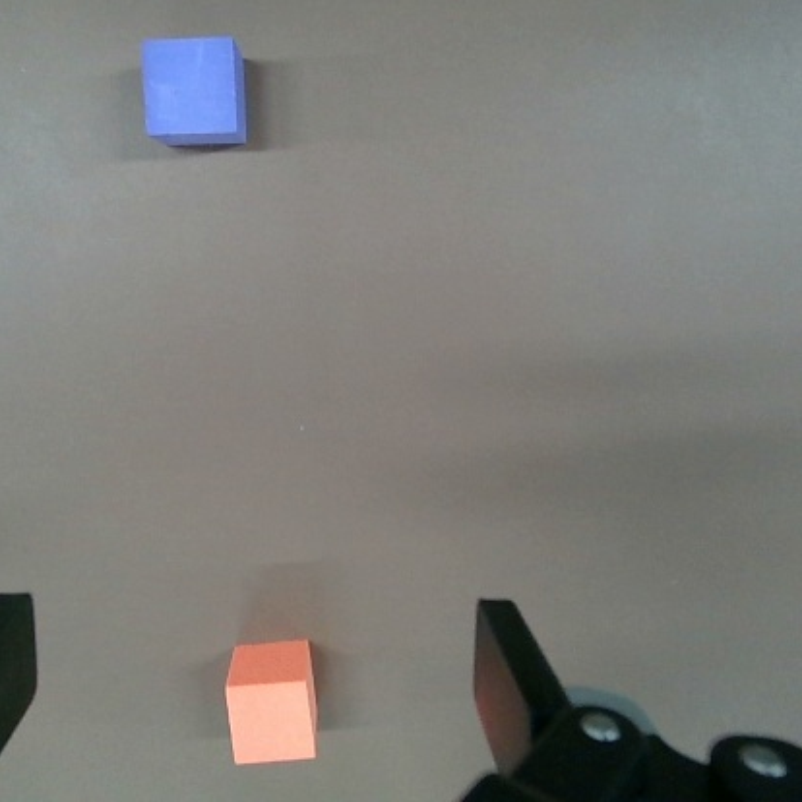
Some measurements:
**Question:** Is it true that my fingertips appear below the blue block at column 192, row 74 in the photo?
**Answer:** yes

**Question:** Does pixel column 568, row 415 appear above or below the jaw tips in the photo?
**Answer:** above

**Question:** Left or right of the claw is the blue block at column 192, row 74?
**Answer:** left

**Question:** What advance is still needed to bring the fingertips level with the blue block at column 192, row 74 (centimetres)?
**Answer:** 34.3

